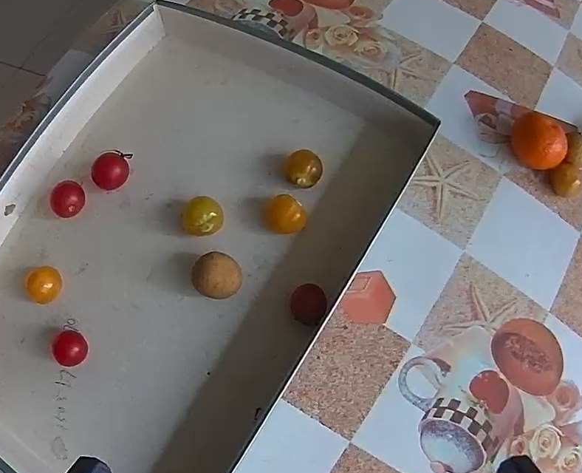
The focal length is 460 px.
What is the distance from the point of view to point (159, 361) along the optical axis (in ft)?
0.755

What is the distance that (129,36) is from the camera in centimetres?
27.6

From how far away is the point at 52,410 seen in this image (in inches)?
8.69

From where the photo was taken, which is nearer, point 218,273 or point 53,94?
point 218,273

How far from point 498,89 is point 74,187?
28.7 centimetres

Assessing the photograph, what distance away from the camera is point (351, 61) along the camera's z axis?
0.297m

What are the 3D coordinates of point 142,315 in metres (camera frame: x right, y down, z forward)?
(-0.082, 0.041, 0.238)

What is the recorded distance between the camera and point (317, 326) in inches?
9.13

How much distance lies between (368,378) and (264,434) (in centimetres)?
6.3

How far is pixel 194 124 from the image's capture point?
0.278 m

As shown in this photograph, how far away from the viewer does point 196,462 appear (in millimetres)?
214

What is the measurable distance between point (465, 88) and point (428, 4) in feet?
0.290

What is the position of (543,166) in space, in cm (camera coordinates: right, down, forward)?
(15.9, -5.2, 25.7)

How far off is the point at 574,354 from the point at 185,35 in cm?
33.3

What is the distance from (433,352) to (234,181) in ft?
0.490

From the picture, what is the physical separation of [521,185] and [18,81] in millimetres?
1213

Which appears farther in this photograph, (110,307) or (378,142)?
(378,142)

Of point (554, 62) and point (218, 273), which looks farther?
point (554, 62)

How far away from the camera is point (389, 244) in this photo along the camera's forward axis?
0.256 m

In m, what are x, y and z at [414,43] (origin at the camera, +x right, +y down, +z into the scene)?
(0.087, -0.145, 0.305)

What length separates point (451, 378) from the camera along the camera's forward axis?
231 mm
